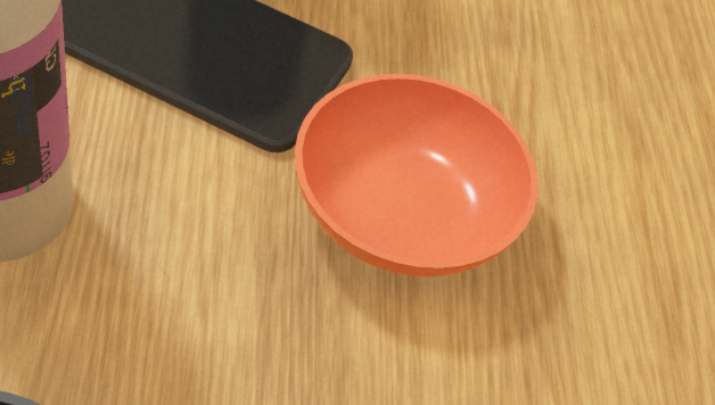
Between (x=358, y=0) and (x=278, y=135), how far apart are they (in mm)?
108

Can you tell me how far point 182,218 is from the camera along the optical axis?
46.1cm

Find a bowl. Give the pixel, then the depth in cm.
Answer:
[414, 174], 49.1 cm

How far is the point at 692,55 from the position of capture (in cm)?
57.4

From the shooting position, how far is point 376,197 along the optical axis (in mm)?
479

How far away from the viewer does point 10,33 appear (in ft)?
1.13

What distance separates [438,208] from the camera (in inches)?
18.95

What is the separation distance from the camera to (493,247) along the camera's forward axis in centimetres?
43.9

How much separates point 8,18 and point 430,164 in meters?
0.21

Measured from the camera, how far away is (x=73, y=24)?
505mm

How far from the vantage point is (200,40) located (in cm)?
51.2

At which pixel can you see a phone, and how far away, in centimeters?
(194, 40), 51.2 centimeters

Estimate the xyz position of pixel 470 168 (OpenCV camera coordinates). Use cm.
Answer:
(5.0, -1.5, 49.1)

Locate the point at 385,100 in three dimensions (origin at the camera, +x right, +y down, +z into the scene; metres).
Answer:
(0.012, -0.045, 0.491)

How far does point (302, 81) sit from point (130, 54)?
0.08 m
